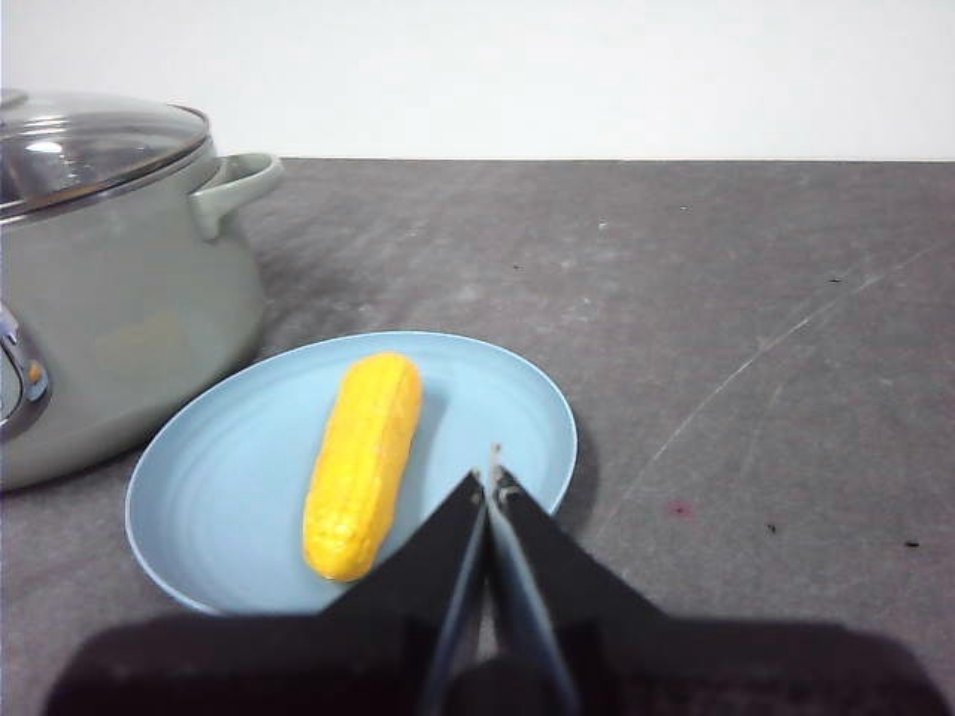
width across the corn (inches): 1.4
the lid seen at column 48, row 127 distance from the plate seen at column 220, row 481 (inches): 10.5
far object the lid vs the plate: lid
